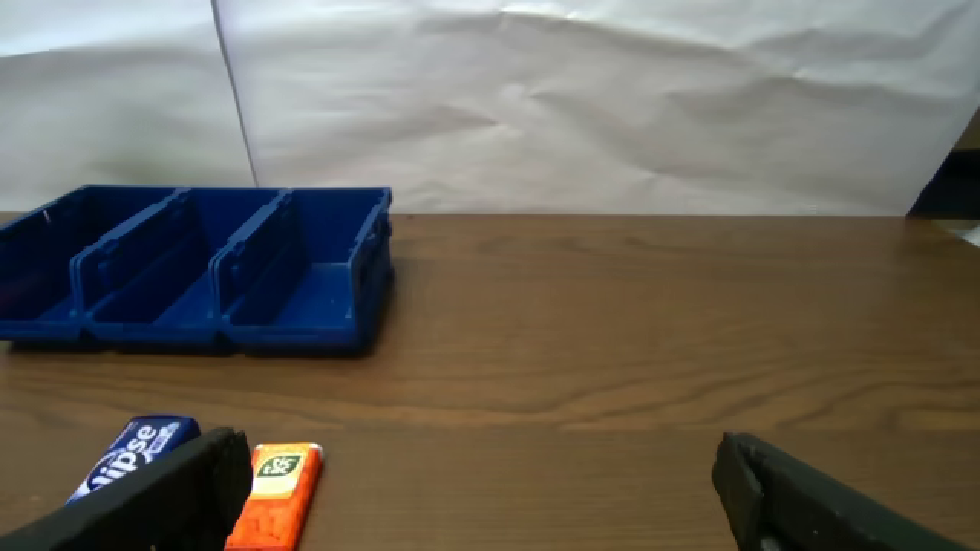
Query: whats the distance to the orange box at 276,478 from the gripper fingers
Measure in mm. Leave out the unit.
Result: 227
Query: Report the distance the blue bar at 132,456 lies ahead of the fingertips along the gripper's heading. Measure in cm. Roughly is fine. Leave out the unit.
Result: 8
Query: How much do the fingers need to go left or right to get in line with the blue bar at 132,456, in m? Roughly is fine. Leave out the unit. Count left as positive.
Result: +0.19
